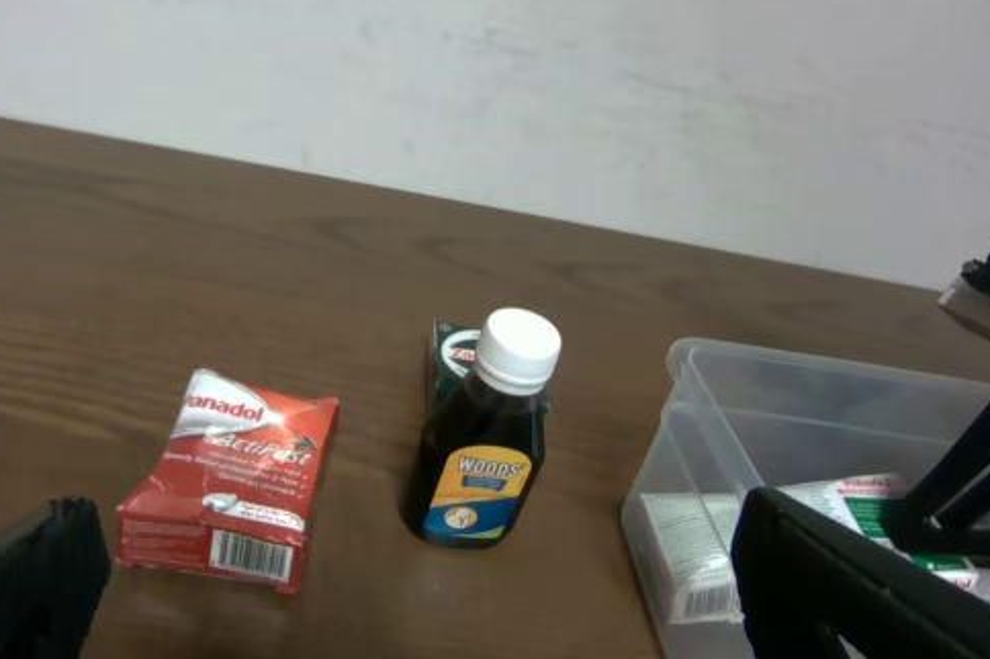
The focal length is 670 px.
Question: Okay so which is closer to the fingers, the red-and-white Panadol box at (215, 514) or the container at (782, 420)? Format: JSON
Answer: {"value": "red-and-white Panadol box"}

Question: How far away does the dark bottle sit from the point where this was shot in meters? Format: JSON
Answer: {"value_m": 0.265}

